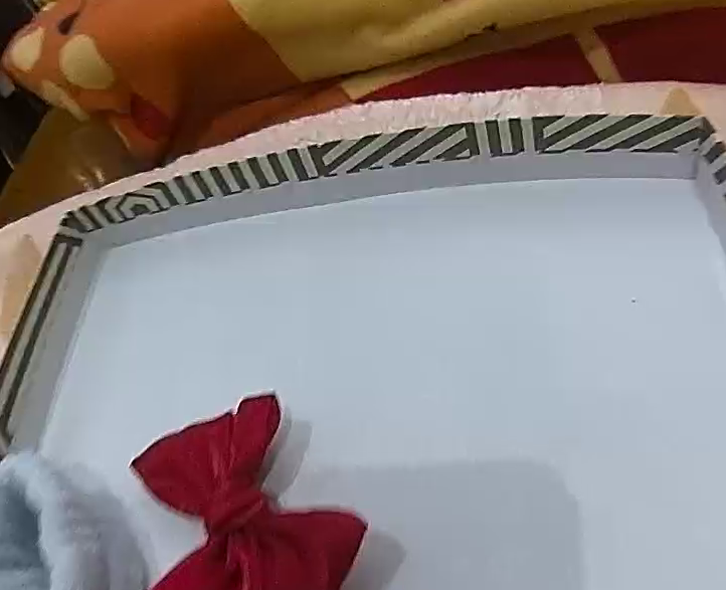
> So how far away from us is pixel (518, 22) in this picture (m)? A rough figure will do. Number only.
0.29
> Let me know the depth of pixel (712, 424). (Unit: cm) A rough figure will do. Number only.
19
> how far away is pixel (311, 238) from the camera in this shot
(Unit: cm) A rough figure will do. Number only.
29
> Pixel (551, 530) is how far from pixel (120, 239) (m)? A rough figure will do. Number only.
0.27
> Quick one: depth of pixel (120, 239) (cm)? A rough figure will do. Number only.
33
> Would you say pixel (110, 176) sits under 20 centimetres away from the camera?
no
